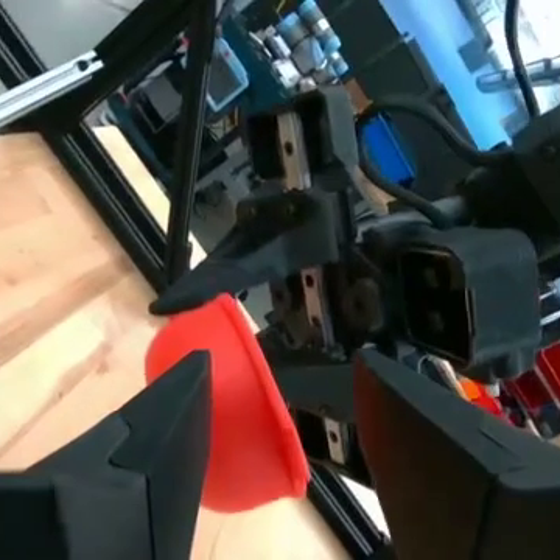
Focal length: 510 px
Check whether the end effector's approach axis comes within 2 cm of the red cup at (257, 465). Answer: no
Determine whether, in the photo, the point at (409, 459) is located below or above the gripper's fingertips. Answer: below
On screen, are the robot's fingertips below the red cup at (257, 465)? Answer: no
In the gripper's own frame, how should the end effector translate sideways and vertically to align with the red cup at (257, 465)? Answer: left by 3 mm and down by 42 mm
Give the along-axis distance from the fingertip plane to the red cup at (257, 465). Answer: ~19 mm
